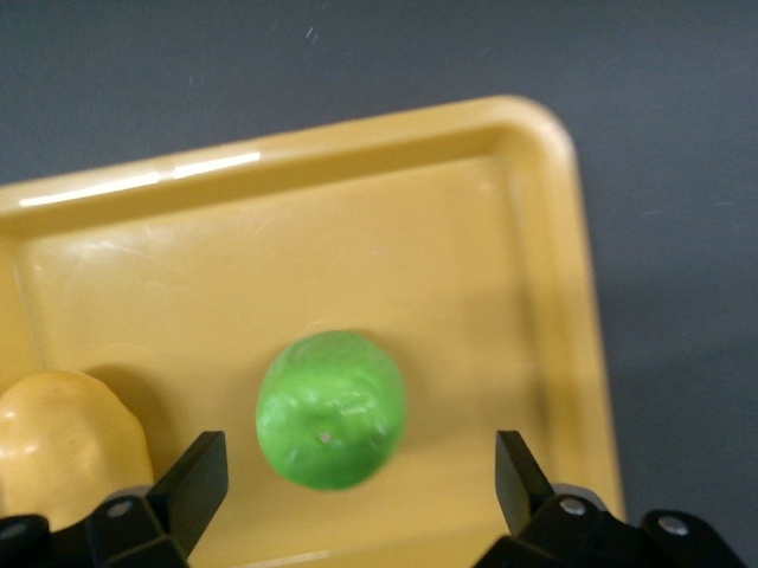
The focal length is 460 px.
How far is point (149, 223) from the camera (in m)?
0.26
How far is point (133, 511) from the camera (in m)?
0.11
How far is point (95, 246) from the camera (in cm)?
25.8
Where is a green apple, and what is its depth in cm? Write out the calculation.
Pixel: (333, 407)
Opposite edges: (256, 411), (406, 411)
Apparent size = 406 - 256 = 150 px
Real size ≈ 7.0 cm
Distance from the camera = focal length * real size / apparent size = 460 * 7.0 / 150 = 21.5 cm
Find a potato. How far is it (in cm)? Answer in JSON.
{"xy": [66, 445], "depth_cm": 21.4}
